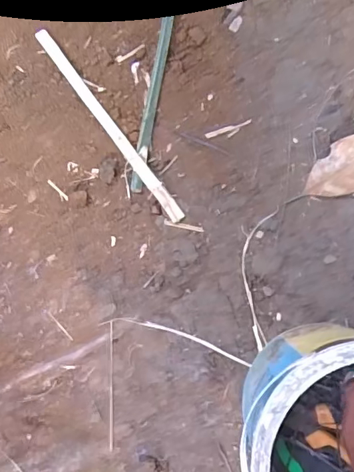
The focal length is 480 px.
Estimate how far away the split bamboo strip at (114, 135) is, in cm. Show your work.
Opposite edges: (39, 29), (180, 220)
Physical size ≈ 28.0 cm
Apparent size = sqrt((180 - 39)^2 + (220 - 29)^2) = 237 px
Distance = focal length * physical size / apparent size = 480 * 28.0 / 237 = 56.7 cm
